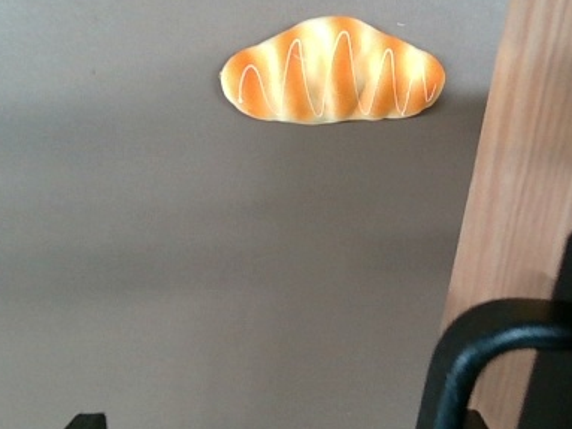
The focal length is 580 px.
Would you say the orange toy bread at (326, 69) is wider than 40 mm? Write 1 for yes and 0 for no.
1

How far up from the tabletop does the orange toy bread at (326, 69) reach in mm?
38 mm

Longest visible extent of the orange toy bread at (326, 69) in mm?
130 mm

